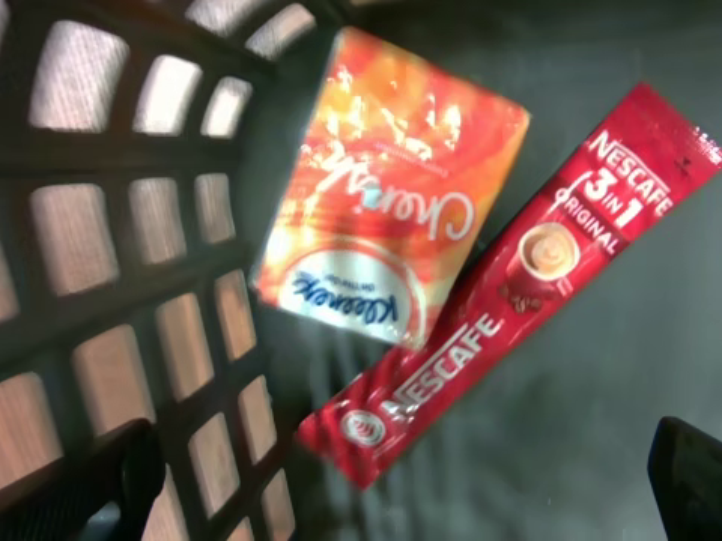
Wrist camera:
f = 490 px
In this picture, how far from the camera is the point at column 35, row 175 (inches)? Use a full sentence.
The point at column 35, row 175 has a depth from the camera of 3.5 in.

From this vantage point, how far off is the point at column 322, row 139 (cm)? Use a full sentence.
The camera is separated from the point at column 322, row 139 by 12.6 cm.

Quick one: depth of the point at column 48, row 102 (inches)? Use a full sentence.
The camera is separated from the point at column 48, row 102 by 3.5 in.

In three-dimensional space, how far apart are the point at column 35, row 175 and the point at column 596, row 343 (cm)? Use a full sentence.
In the real scene, the point at column 35, row 175 and the point at column 596, row 343 are separated by 15.2 cm, point to point.

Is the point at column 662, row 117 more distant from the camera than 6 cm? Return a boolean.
True

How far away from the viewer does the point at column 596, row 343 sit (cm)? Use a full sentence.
The z-distance from the camera to the point at column 596, row 343 is 15.2 cm.

